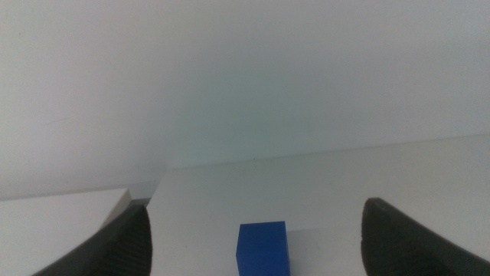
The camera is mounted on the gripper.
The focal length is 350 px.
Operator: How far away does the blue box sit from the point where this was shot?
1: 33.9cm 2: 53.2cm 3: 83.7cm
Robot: 1
